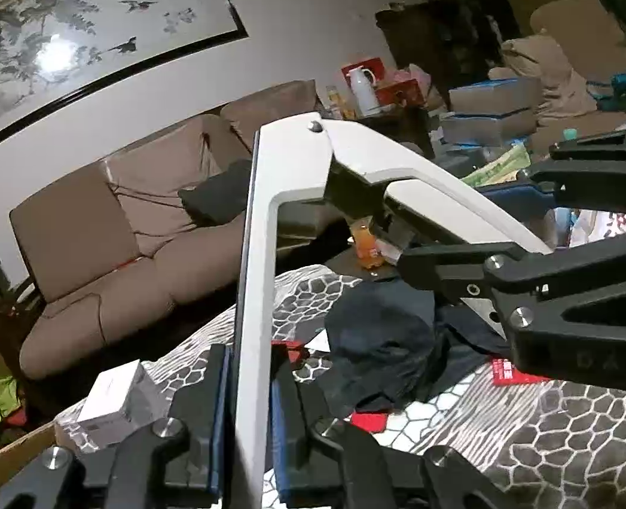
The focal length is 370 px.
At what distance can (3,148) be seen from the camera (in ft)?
4.420

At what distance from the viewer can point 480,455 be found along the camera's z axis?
0.302 metres

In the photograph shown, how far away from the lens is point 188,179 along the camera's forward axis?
1562mm

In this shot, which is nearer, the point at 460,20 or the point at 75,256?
the point at 75,256

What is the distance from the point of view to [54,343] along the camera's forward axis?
0.975 metres

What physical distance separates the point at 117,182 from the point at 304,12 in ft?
5.485

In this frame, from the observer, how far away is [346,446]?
2.96 inches

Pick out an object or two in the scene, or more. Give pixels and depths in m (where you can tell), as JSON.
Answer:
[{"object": "honeycomb-patterned cloth", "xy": [580, 460]}, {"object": "dark garment", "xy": [377, 340], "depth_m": 0.455}, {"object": "white carton", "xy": [114, 400], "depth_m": 0.404}]

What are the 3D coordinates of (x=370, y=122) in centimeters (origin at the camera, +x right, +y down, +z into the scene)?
(31.3, -66.8, 180.4)

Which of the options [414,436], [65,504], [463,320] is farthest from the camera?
[463,320]

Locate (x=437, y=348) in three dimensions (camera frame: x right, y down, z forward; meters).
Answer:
(0.147, 0.106, 0.403)

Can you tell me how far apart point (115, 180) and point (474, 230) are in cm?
166.0

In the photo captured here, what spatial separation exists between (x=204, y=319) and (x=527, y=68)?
1.565m

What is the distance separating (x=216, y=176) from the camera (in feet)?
5.219

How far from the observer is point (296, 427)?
0.081m

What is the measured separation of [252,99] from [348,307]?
1625 mm

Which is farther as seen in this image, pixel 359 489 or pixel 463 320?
pixel 463 320

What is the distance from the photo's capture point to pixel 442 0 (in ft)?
7.330
